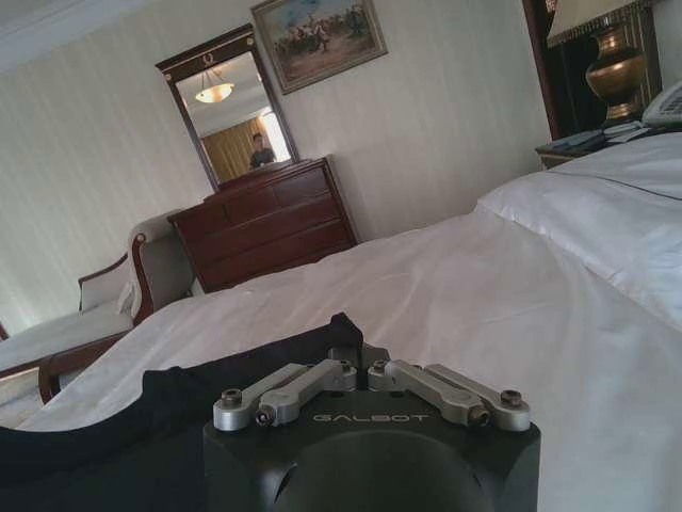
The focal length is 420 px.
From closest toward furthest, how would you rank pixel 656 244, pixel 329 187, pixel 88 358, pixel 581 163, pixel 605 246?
pixel 656 244 → pixel 605 246 → pixel 581 163 → pixel 88 358 → pixel 329 187

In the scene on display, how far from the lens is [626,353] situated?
44.7 cm

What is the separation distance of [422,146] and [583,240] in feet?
8.371

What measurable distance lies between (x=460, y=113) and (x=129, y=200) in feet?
8.702

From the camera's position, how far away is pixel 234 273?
9.635 ft

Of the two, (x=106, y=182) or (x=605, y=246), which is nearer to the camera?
(x=605, y=246)

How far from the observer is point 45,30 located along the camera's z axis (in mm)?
2974

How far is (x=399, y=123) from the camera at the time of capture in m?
3.073

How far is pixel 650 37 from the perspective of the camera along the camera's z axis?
70.57 inches

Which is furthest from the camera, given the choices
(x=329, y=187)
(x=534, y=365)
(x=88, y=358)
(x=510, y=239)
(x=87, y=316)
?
(x=87, y=316)

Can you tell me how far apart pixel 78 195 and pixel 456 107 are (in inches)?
119.38

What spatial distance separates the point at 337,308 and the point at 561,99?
2.788 meters

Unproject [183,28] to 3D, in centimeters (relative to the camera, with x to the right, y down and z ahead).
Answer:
(-108.8, -165.4, 295.8)

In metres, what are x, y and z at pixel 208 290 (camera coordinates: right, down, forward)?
(-0.914, 0.226, 2.987)

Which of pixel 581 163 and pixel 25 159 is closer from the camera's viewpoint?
pixel 581 163

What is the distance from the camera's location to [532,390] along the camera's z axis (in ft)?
1.432

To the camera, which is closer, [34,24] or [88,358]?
[88,358]

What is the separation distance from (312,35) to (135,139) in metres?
1.548

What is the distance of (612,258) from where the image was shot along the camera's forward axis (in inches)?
24.36

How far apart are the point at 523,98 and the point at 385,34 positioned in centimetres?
109.2

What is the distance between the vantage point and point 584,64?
2704 millimetres

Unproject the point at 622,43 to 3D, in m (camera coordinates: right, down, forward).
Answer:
(1.171, -0.882, 1.685)

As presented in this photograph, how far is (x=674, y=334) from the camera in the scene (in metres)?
0.460
